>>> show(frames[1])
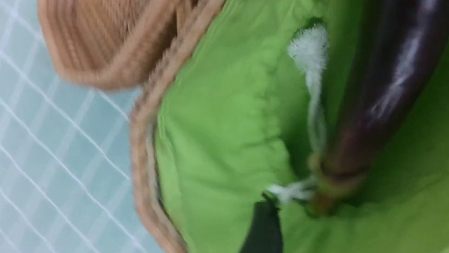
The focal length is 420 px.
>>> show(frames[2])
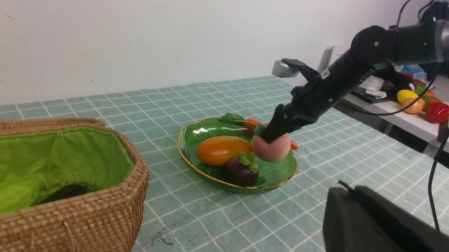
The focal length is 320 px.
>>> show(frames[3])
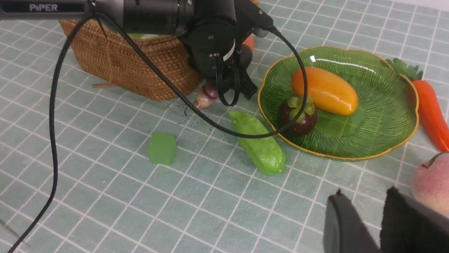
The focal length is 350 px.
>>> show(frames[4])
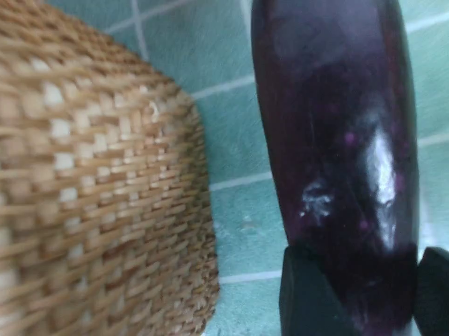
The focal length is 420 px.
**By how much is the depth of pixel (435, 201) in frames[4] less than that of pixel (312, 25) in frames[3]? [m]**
0.602 metres

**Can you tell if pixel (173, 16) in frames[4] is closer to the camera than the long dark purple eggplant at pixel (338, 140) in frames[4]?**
no

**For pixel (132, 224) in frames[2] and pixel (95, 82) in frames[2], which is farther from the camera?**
pixel (95, 82) in frames[2]

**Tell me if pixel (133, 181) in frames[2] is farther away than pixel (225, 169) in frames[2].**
no

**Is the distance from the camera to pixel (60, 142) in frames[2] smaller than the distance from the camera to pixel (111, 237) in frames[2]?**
no

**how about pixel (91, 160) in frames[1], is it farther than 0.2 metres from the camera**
yes

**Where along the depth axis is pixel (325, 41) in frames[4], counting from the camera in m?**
approx. 0.097 metres

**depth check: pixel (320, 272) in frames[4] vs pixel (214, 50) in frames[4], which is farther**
pixel (214, 50) in frames[4]

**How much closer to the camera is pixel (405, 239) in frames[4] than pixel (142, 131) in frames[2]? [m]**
0.584 metres

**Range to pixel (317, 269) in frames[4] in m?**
approx. 0.102 metres

